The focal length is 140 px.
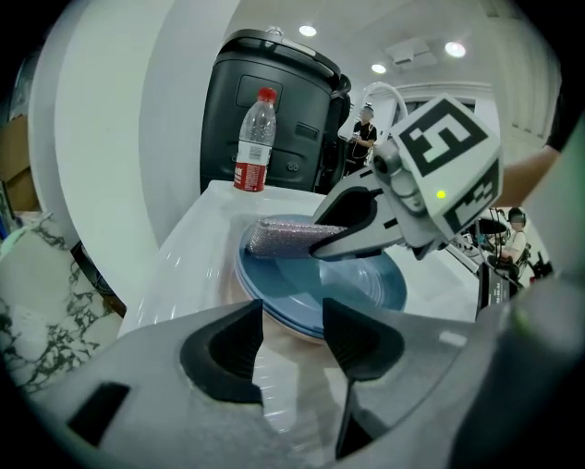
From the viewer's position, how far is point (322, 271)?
0.160 m

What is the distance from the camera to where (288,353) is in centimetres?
10.6

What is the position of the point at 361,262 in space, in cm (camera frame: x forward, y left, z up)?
(18.0, -9.6, -3.9)

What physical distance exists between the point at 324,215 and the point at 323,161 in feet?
2.834

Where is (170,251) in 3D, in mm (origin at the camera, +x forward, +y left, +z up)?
(123, 132, -19)

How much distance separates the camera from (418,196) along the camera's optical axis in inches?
3.25

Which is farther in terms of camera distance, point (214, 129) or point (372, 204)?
point (214, 129)

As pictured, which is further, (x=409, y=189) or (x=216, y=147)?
(x=216, y=147)

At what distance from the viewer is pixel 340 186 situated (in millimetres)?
159

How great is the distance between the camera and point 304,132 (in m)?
0.506

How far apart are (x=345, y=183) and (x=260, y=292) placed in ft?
0.496

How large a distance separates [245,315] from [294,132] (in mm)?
620

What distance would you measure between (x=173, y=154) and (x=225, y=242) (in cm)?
18.4

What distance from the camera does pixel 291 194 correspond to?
36.5cm

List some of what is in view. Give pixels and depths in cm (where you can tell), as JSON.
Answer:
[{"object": "black appliance", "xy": [274, 99]}, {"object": "plastic water bottle", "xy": [256, 141]}, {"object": "blue plate", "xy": [362, 287], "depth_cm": 15.2}, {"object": "silver mesh scrubber", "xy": [279, 237]}]

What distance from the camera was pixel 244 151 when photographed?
21.4 centimetres

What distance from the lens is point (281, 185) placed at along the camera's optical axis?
1.953 ft

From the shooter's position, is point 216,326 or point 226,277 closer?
point 216,326
